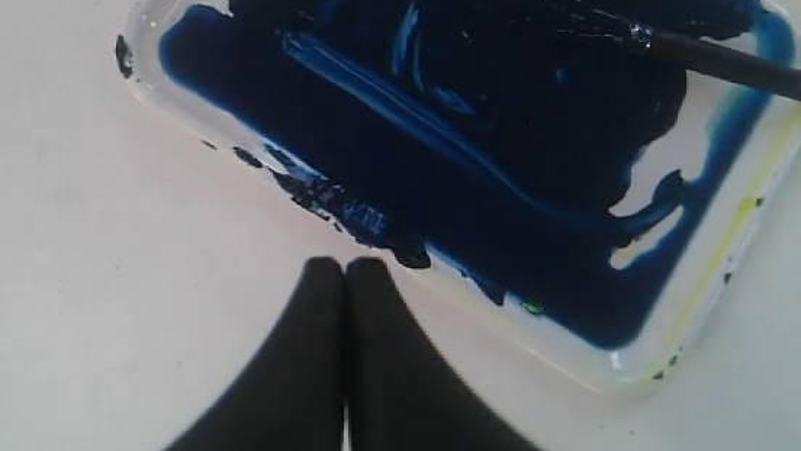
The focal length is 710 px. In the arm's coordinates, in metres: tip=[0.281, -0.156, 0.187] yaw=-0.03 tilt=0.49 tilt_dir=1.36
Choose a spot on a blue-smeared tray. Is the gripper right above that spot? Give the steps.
Blue-smeared tray: at (576, 187)
Where the gripper would land: (299, 252)
Error right in the picture ≈ 0.115 m
Error up in the picture ≈ 0.027 m
Picture right, in the arm's axes = (cos(yaw), sin(yaw)) = (cos(-0.03), sin(-0.03)) = (1.000, -0.030)
Picture up, in the arm's axes = (-sin(yaw), cos(yaw)) = (0.030, 1.000)
Move = error right × picture right + error up × picture up = 0.115 × (1.000, -0.030) + 0.027 × (0.030, 1.000) = (0.116, 0.024) m
New position = tip + move = (0.281, -0.156) + (0.116, 0.024) = (0.397, -0.132) m
Distance to move = √(0.116² + 0.024²) = 0.118 m
Lined up (within 0.02 m)? 0.118 ≥ 0.02, so no
